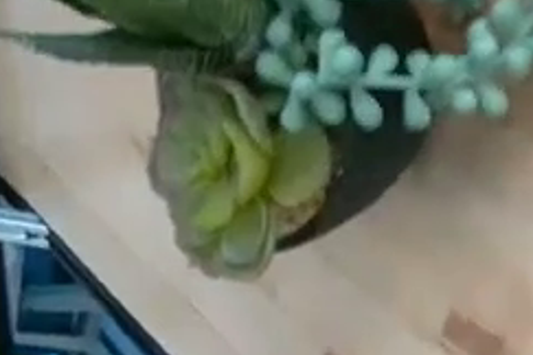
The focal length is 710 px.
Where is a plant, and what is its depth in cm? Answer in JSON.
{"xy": [242, 174], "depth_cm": 19.7}
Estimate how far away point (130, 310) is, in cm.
46.8
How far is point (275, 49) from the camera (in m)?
0.19
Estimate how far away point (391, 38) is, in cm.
19.1
